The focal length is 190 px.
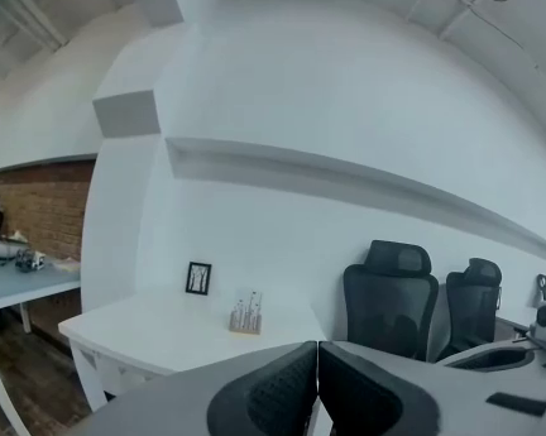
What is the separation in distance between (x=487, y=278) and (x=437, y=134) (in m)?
0.958

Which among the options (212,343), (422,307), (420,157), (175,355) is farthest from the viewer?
(420,157)

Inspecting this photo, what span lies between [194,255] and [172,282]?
0.614 feet

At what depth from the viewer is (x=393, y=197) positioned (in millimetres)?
956

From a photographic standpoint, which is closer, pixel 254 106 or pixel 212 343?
pixel 212 343

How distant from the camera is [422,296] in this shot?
72.0 centimetres

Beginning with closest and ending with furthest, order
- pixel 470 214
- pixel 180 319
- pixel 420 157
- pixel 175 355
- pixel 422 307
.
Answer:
pixel 175 355
pixel 180 319
pixel 422 307
pixel 420 157
pixel 470 214

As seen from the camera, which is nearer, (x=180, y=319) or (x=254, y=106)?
(x=180, y=319)

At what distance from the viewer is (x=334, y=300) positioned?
89.2cm

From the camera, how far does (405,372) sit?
0.155 feet

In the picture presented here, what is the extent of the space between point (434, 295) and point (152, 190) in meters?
1.487

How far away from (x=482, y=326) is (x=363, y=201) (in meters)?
1.133

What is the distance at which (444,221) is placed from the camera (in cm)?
91.7

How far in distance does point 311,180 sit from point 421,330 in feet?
3.207

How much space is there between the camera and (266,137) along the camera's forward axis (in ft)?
2.823

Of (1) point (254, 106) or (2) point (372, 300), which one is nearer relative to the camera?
(2) point (372, 300)

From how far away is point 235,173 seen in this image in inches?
39.84

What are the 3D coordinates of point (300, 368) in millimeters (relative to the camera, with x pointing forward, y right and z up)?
(79, 11, -76)

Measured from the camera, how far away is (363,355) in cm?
7.1

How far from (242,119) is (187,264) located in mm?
748

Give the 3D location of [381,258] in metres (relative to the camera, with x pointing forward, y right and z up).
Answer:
(0.802, 0.515, -0.187)

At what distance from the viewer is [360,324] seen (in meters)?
0.742

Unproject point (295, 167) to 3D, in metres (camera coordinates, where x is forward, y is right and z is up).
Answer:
(1.003, 0.111, 0.268)
